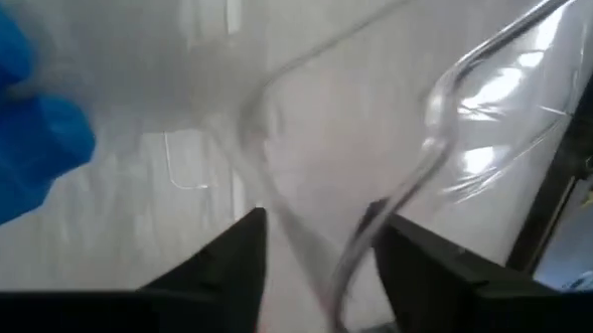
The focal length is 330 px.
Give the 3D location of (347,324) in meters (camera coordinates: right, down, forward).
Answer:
(0.041, 0.125, 0.257)

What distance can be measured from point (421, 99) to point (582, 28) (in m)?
0.138

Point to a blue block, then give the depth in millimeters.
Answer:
(16, 141), 99 millimeters

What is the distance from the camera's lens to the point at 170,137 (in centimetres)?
14.3

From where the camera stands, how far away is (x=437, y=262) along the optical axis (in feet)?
0.224

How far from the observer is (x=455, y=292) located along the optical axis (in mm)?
63

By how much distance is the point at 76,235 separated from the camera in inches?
5.60

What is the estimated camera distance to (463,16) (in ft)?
0.603

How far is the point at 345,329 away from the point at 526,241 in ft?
0.641

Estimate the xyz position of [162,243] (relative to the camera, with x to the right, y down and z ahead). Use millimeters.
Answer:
(-68, 39, 162)

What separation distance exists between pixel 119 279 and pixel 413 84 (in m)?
0.189

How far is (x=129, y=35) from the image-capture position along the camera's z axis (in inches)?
4.77

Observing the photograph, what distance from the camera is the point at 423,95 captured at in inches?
7.66

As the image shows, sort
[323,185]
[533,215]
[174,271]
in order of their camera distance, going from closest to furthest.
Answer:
[174,271] → [323,185] → [533,215]

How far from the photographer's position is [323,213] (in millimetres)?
199

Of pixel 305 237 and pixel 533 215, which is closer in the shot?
pixel 305 237

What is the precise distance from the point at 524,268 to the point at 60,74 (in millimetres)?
392

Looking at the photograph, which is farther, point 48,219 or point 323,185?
point 323,185
